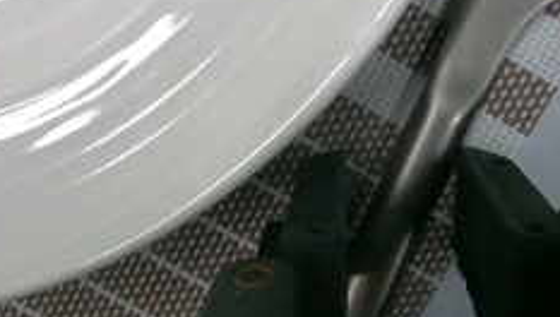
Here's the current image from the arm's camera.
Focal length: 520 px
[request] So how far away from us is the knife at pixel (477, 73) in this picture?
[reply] 9.7 cm or so.
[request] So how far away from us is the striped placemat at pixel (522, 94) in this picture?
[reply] 9.9 cm or so.
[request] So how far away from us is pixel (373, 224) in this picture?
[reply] 9.4 cm or so.
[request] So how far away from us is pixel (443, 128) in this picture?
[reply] 9.7 cm or so.
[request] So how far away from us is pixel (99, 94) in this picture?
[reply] 9.1 cm or so.
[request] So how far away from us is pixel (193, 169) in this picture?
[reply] 7.9 cm or so.
